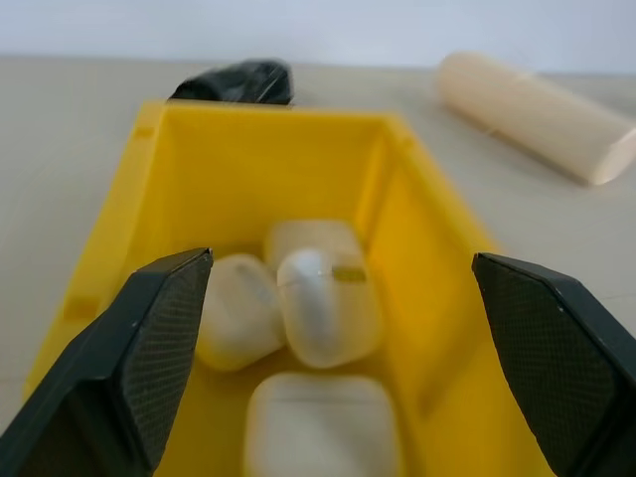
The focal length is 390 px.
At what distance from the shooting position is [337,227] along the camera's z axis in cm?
19.8

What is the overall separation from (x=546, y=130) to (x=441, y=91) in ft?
0.429

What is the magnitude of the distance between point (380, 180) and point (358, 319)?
0.236 feet

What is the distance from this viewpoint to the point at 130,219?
119 mm

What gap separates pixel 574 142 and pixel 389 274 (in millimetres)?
252

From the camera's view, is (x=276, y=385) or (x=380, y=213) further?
(x=380, y=213)

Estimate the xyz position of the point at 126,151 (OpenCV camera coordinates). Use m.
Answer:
(-0.071, -0.033, 0.145)

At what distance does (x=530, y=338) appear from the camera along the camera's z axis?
75 millimetres

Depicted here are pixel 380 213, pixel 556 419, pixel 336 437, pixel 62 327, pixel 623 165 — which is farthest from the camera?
pixel 623 165

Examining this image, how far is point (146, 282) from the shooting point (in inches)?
2.79

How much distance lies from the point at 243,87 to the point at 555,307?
0.949 feet

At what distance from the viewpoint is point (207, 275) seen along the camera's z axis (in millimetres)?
102

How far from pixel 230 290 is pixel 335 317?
4.4 cm

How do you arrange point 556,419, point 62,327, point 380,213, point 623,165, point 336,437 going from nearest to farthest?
point 556,419 → point 62,327 → point 336,437 → point 380,213 → point 623,165

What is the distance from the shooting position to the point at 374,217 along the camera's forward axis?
0.205 m

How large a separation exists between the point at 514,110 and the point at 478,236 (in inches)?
11.91

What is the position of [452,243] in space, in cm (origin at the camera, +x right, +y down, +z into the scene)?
(4.6, 0.1, 13.5)

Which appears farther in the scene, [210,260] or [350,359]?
[350,359]

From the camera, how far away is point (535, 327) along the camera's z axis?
0.241ft

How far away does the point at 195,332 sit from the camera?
0.089 m

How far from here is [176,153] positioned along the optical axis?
0.170 metres

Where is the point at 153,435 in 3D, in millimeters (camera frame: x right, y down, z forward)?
(-27, 33, 65)

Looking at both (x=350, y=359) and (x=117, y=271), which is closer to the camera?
(x=117, y=271)
